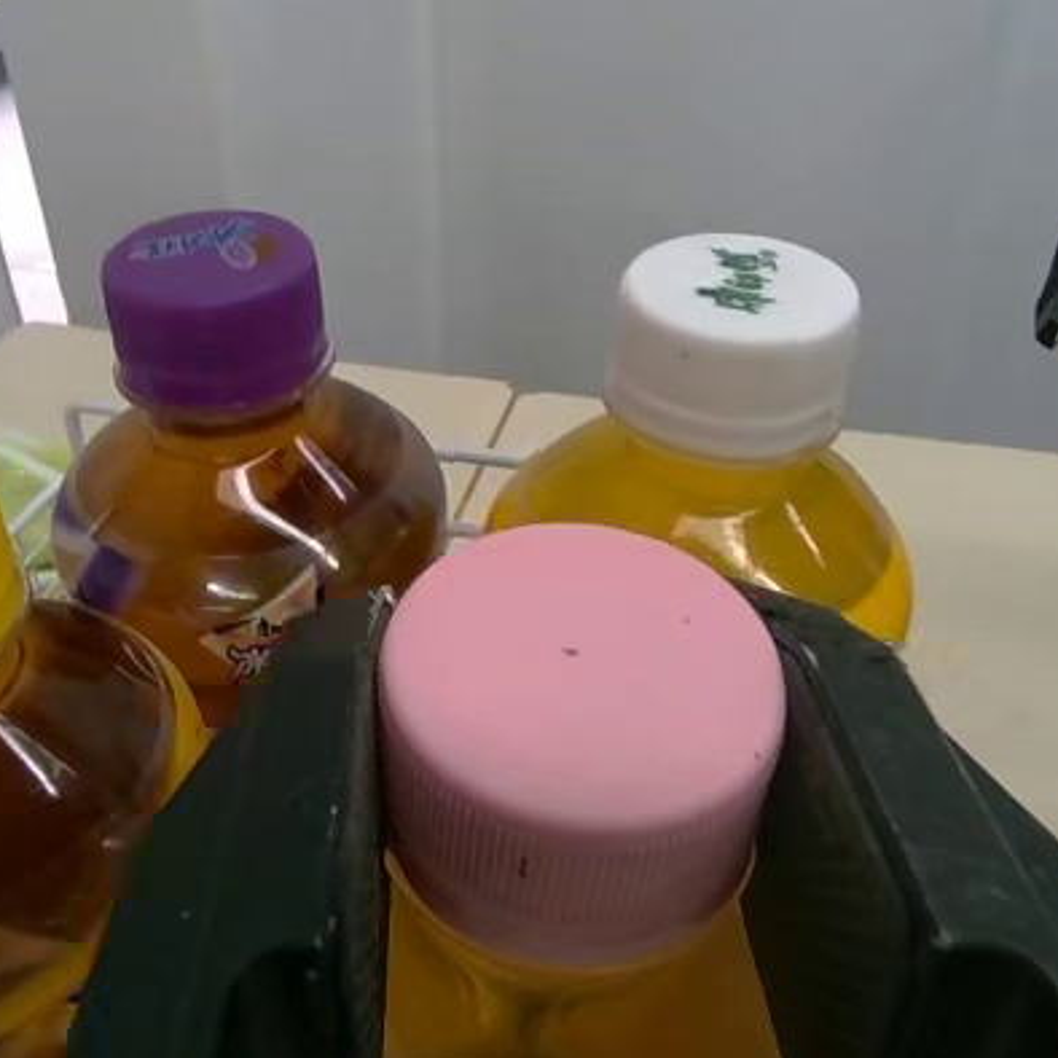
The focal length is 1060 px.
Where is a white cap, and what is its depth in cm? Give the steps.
Location: (737, 337)
Endpoints: (619, 328), (850, 364)
Apparent span = sqrt((850 - 619)^2 + (364 - 328)^2) = 234 px
True span ≈ 2.7 cm
Distance from the camera = focal length * true span / apparent span = 1060 * 2.7 / 234 = 12.2 cm
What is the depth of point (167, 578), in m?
0.155
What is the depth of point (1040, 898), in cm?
6.0
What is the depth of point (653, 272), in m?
0.129
